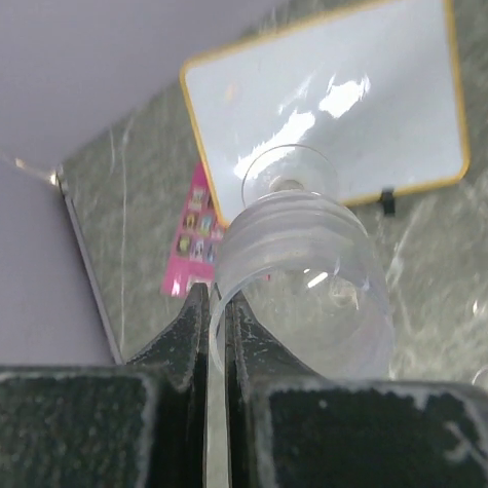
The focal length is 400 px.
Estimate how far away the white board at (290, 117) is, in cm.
44.5
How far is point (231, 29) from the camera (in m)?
0.637
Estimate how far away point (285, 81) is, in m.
0.462
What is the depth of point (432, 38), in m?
0.418
